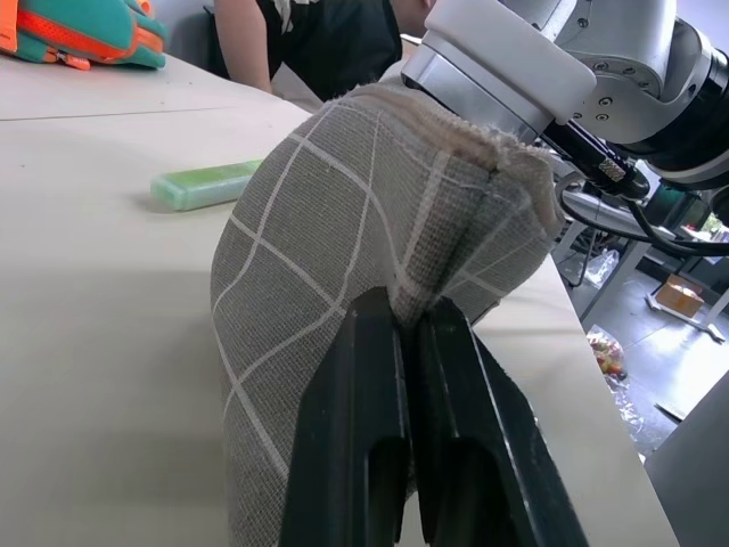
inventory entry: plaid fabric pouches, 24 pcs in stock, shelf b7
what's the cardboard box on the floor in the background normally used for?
storing or shipping things
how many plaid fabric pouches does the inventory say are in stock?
24 pcs
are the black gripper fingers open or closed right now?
closed, pinching the fabric
distance from camera to the grey plaid pouch at (341, 251) in meters? Just the number.
0.111
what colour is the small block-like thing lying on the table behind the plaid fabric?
light green
Checking: how far is pixel (427, 161) from my camera right now in meters? Just the number.
0.072
